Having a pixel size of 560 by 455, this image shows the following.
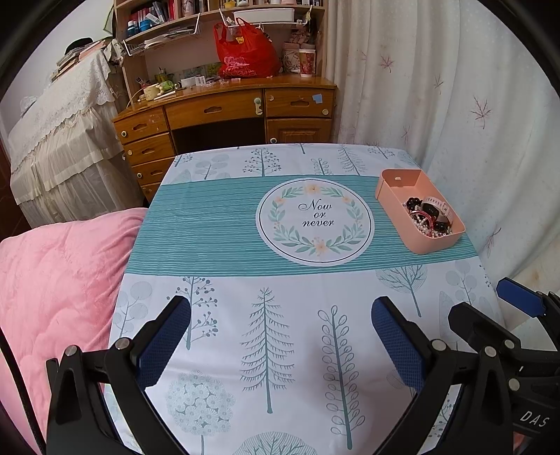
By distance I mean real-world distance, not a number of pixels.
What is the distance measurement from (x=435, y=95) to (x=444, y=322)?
564 mm

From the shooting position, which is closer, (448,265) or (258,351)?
(258,351)

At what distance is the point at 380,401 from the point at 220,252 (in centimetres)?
30.8

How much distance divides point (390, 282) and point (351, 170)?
10.78 inches

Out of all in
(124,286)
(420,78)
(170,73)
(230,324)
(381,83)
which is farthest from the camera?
(170,73)

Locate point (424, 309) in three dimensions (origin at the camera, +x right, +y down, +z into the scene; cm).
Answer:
(21.2, 10.5, 24.8)

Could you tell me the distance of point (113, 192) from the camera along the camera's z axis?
1.006m

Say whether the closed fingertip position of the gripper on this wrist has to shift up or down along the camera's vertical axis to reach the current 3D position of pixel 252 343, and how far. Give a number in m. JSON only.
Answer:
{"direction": "down", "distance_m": 0.094}

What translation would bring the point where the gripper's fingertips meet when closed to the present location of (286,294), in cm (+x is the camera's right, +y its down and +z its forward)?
(1.0, 4.0, 14.7)

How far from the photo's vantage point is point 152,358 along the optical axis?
0.065 m

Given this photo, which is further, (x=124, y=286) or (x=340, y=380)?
(x=124, y=286)

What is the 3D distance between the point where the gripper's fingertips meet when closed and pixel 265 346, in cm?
14.2

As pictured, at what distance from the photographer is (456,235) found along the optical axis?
27.9cm

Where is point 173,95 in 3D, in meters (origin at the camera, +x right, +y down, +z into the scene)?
(-0.549, -0.741, 0.842)

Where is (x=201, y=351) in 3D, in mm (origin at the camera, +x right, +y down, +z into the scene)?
(-96, 142, 228)

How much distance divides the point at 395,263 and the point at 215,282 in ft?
0.894

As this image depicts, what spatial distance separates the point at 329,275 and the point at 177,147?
1.099 metres

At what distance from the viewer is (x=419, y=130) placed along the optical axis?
46.7cm

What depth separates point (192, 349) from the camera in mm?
229

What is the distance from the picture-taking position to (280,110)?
0.906m

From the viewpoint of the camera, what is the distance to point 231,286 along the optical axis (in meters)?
0.286

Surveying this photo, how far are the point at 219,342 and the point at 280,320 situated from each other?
0.083 meters

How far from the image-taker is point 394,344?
79 mm

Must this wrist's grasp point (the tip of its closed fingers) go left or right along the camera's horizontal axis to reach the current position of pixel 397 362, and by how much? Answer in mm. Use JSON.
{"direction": "right", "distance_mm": 53}

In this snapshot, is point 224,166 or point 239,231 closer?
point 239,231

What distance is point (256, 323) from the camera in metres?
0.253

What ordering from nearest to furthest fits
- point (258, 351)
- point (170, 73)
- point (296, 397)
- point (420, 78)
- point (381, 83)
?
1. point (296, 397)
2. point (258, 351)
3. point (420, 78)
4. point (381, 83)
5. point (170, 73)
